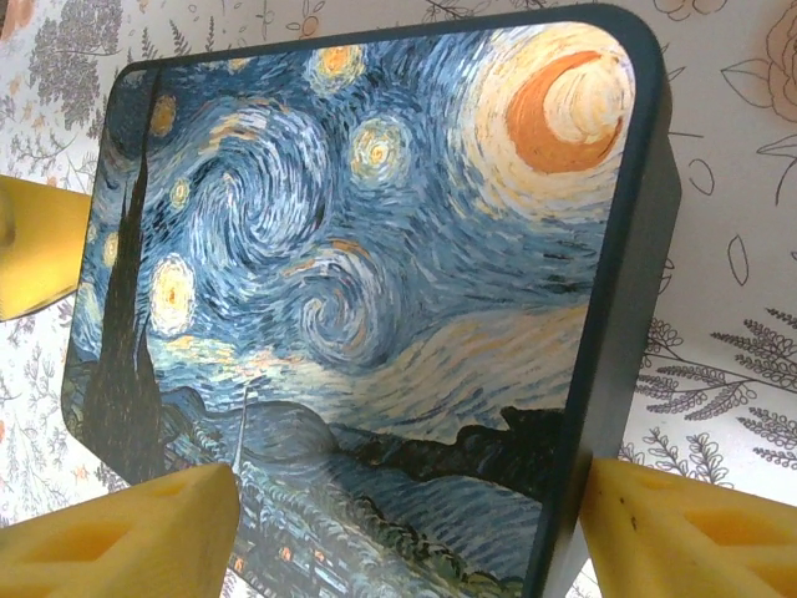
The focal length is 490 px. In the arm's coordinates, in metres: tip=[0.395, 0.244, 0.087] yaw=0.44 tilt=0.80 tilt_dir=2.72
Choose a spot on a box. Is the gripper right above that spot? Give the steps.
Box: pixel (375, 249)
Going straight down, the gripper lands at: (408, 484)
Offset right in the picture ≈ -0.004 m
Offset up in the picture ≈ 0.046 m
Picture right, in the arm's axes = (cos(yaw), sin(yaw)) = (cos(0.44), sin(0.44)) = (0.905, 0.426)
Picture up, in the arm's axes = (-sin(yaw), cos(yaw)) = (-0.426, 0.905)
Move = offset right × picture right + offset up × picture up = -0.004 × (0.905, 0.426) + 0.046 × (-0.426, 0.905) = (-0.023, 0.040) m
New position = tip + move = (0.395, 0.244) + (-0.023, 0.040) = (0.372, 0.284) m
Distance to move = √((-0.023)² + 0.040²) = 0.046 m
Lined up (within 0.02 m)? 0.046 ≥ 0.02, so no
